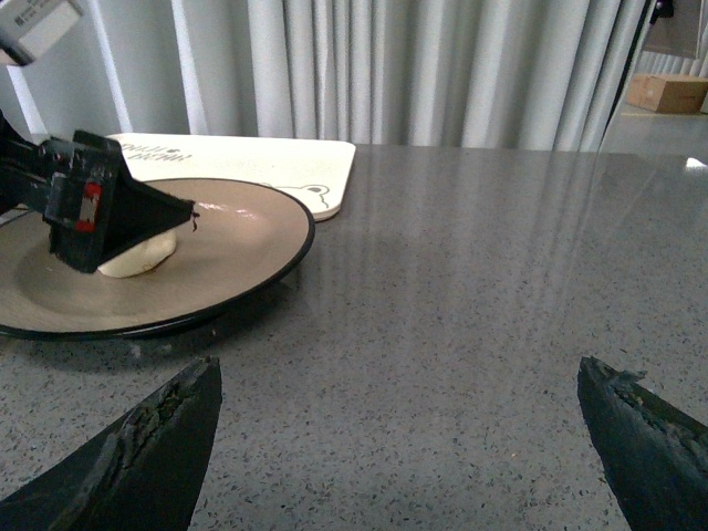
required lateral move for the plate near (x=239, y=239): left
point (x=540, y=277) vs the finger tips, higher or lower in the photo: higher
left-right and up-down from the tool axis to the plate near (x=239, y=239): left by 10.0 cm, down by 8.4 cm
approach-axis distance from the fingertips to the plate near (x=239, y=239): 24.0 cm
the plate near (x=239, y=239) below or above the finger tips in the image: above
